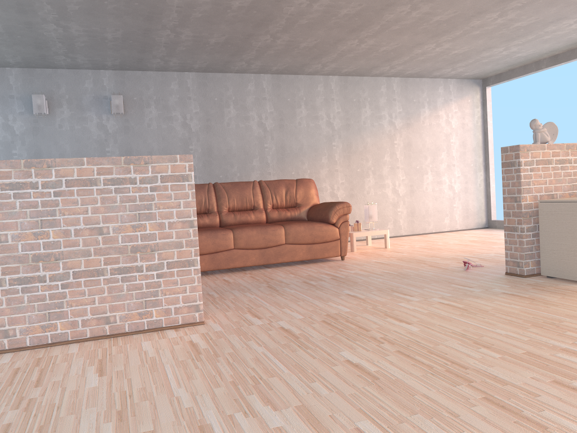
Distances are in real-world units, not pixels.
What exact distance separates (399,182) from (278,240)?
321 cm

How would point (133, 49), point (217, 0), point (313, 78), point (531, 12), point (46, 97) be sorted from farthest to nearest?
point (313, 78)
point (46, 97)
point (133, 49)
point (531, 12)
point (217, 0)

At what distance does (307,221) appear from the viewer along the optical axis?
5550mm

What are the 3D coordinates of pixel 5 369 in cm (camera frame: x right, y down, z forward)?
(-140, 75, 247)

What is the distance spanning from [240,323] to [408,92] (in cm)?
582

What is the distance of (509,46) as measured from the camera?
6.33 m

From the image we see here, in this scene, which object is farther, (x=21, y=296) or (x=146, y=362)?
(x=21, y=296)

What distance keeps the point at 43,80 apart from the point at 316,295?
14.8 feet

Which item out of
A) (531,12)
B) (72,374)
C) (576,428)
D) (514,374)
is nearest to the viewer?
(576,428)

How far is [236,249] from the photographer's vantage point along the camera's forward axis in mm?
5149

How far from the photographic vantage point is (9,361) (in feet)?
8.50

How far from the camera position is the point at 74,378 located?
2.28 meters

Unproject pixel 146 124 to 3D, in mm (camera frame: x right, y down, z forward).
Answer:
(-1839, -1195, 6483)

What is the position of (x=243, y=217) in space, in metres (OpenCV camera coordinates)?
(-0.52, 0.02, 5.75)

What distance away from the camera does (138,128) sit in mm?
6449

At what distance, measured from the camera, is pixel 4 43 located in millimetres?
5070

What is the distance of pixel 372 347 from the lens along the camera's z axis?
247 centimetres

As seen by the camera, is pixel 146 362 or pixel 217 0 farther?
pixel 217 0

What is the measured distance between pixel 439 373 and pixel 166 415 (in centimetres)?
110

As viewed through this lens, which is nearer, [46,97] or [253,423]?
[253,423]

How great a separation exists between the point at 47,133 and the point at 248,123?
2.54m

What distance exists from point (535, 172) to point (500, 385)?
2578mm

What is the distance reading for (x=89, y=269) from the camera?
289 centimetres
